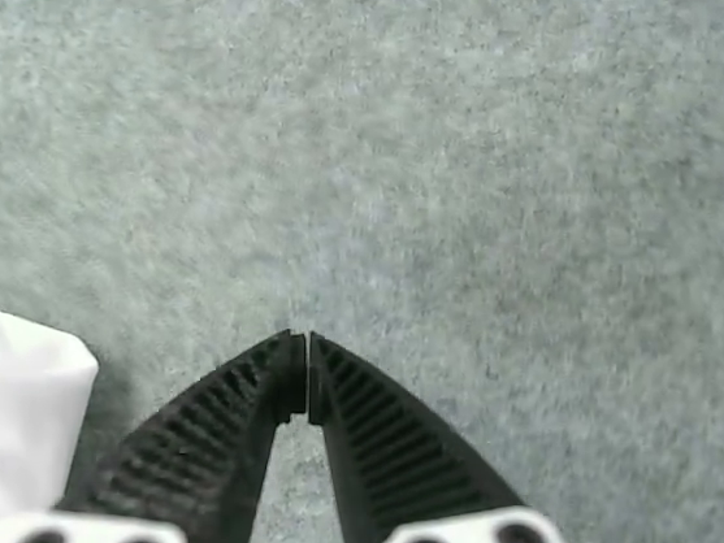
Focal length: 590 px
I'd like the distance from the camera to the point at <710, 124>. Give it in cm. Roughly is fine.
Approx. 16 cm
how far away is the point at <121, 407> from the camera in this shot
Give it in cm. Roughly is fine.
Approx. 18 cm
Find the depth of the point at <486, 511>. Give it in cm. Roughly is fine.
Approx. 8 cm
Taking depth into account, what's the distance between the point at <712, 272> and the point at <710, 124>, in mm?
Approx. 40 mm
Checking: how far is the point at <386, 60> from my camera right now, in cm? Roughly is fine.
Approx. 17 cm
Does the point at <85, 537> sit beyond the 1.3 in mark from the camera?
Yep
